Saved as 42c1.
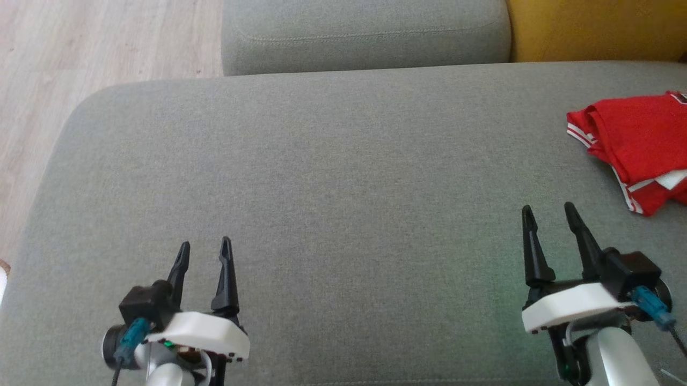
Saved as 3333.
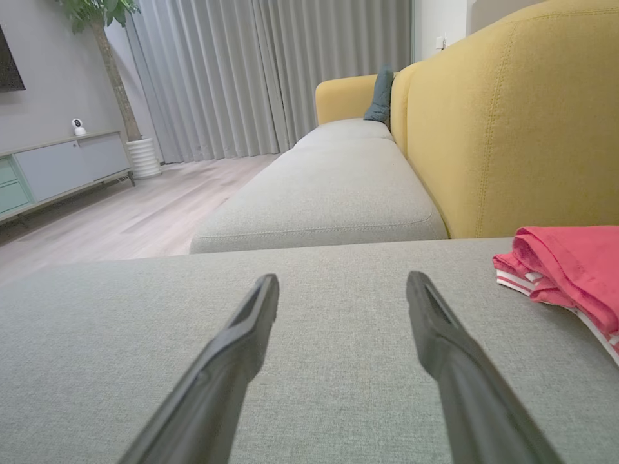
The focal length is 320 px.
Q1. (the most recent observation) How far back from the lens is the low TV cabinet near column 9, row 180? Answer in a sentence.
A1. Looking through the camera, the low TV cabinet near column 9, row 180 is about 81.1 inches away.

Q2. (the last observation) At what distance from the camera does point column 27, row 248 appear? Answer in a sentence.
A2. The distance between the lens and point column 27, row 248 is 75.3 inches.

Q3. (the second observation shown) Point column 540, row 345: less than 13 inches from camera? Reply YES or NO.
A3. YES

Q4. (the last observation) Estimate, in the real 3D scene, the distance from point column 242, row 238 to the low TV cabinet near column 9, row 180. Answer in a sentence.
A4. The distance from point column 242, row 238 to the low TV cabinet near column 9, row 180 is 86.9 inches.

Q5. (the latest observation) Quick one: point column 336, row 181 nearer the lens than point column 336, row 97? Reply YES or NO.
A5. YES

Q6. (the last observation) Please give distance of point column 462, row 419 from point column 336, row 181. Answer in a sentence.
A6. Measured point to point, point column 462, row 419 and point column 336, row 181 are 31.0 inches apart.

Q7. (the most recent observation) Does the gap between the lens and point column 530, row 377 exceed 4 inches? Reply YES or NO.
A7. YES

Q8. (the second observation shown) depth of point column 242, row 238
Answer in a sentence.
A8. Point column 242, row 238 appears at a camera distance of 26.6 inches.

